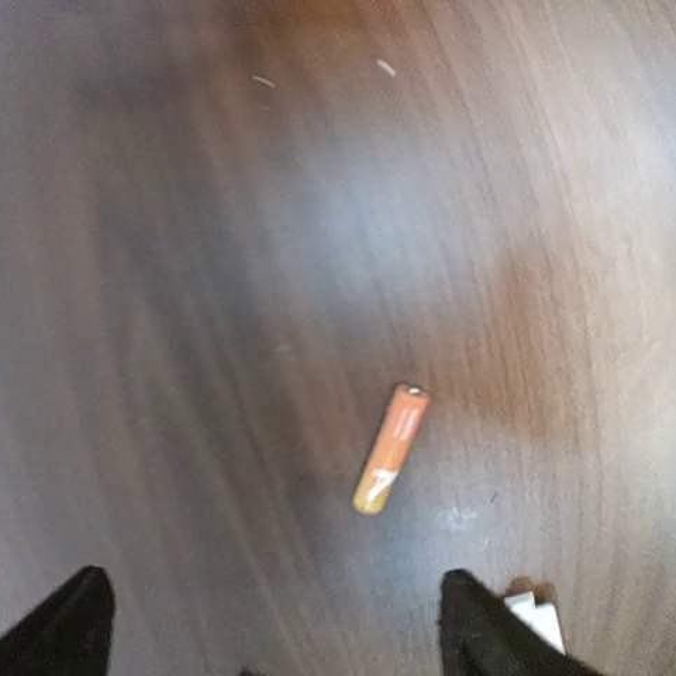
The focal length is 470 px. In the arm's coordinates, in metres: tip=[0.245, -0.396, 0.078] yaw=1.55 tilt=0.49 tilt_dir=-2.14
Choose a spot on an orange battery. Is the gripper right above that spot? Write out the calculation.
Orange battery: pixel (409, 402)
Spot straight below the gripper: (354, 486)
Offset right in the picture ≈ 0.015 m
Offset up in the picture ≈ 0.030 m
Picture right, in the arm's axes = (cos(yaw), sin(yaw)) = (cos(1.55), sin(1.55)) = (0.021, 1.000)
Picture up, in the arm's axes = (-sin(yaw), cos(yaw)) = (-1.000, 0.021)
Move = offset right × picture right + offset up × picture up = 0.015 × (0.021, 1.000) + 0.030 × (-1.000, 0.021) = (-0.030, 0.016) m
Goal = tip + move = (0.245, -0.396) + (-0.030, 0.016) = (0.215, -0.380) m
Length of the move = √((-0.030)² + 0.016²) = 0.034 m
Lined up (within 0.02 m)? 0.034 ≥ 0.02, so no
